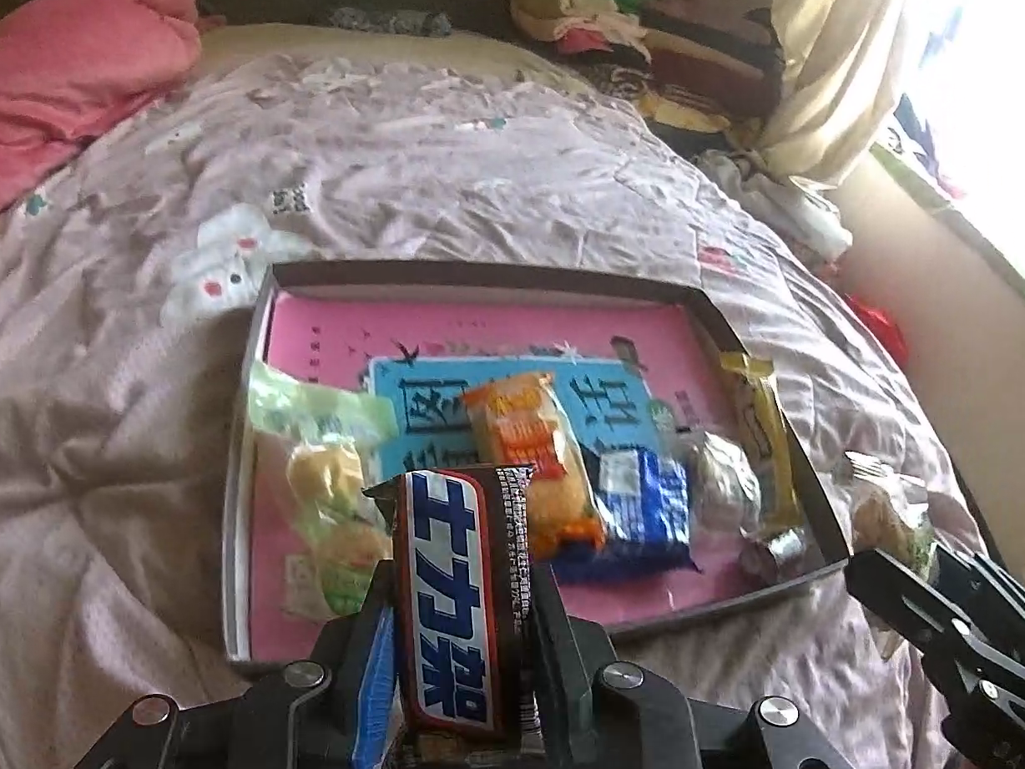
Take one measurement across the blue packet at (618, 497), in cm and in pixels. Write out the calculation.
True span: about 6.1 cm
Opposite edges: (616, 450), (623, 579)
Span in the image = sqrt((623 - 616)^2 + (579 - 450)^2) = 129 px
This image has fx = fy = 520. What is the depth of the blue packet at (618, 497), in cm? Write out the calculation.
Distance from the camera = focal length * true span / span in the image = 520 * 6.1 / 129 = 24.6 cm
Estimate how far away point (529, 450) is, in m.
0.232
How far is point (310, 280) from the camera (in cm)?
29.3
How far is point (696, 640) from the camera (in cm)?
21.8
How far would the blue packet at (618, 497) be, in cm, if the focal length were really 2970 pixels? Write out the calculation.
Distance from the camera = focal length * true span / span in the image = 2970 * 6.1 / 129 = 140.4 cm
